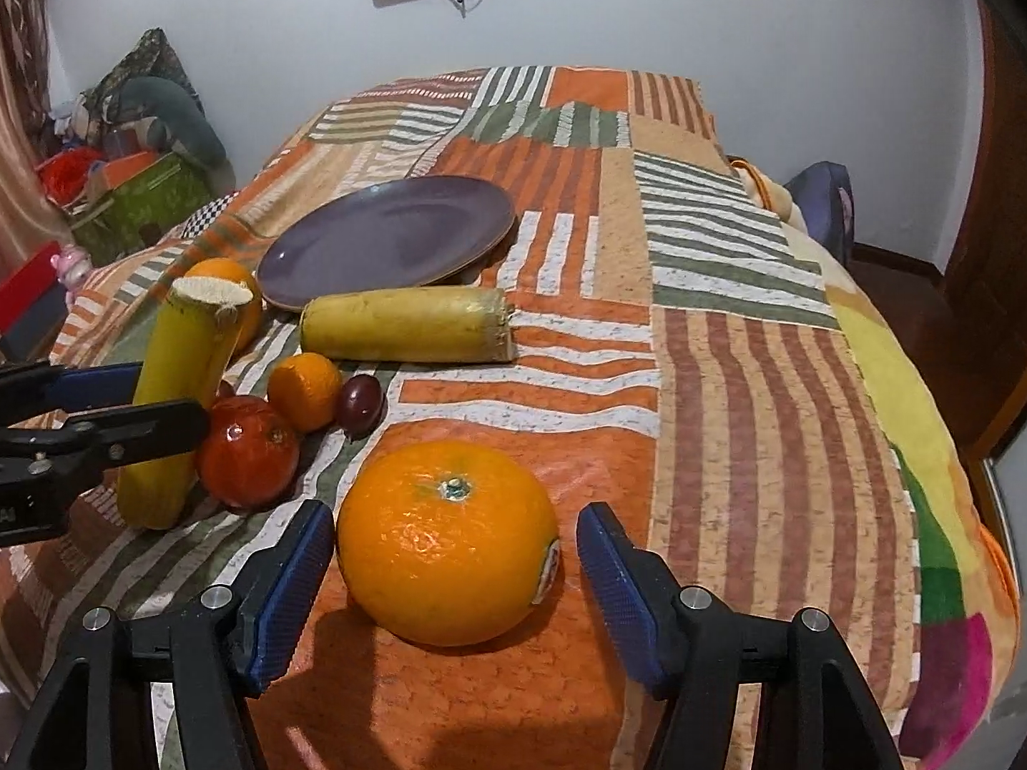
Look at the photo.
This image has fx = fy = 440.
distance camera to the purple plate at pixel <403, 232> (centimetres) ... 31.6
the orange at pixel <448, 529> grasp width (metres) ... 0.057
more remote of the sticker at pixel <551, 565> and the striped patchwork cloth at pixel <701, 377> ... striped patchwork cloth
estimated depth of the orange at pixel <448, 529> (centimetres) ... 10.0
